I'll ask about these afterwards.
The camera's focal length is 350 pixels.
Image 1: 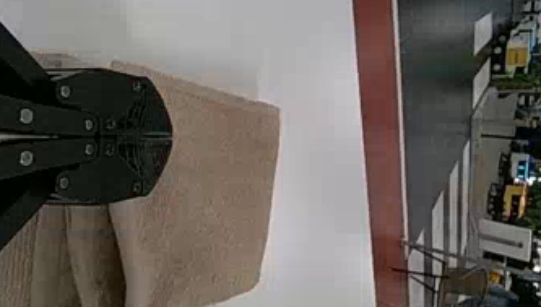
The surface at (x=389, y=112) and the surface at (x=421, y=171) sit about one hundred twenty-nine centimetres from each other.
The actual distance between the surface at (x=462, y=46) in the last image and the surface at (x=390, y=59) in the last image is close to two hundred ninety-eight centimetres.
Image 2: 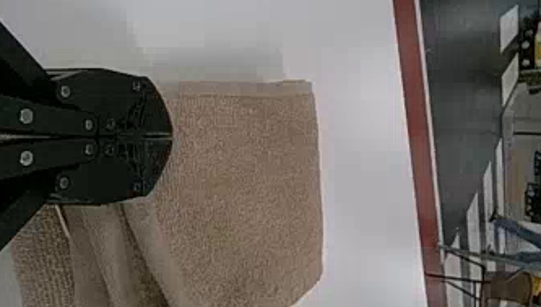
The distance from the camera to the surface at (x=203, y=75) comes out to twenty-seven centimetres.
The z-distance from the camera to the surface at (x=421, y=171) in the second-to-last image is three hundred eighty-three centimetres.
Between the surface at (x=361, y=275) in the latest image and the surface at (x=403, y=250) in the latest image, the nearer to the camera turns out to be the surface at (x=361, y=275) in the latest image.
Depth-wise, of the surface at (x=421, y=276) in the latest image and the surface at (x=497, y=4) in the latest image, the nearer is the surface at (x=421, y=276) in the latest image.
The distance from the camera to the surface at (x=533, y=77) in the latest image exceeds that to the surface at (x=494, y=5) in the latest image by one hundred ninety-eight centimetres.
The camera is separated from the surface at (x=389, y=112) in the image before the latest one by two hundred eighty-eight centimetres.
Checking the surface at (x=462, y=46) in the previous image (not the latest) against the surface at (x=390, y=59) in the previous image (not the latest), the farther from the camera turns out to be the surface at (x=462, y=46) in the previous image (not the latest).
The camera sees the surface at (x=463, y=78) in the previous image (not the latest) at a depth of five hundred twenty-six centimetres.
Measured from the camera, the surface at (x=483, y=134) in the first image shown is six hundred thirteen centimetres away.
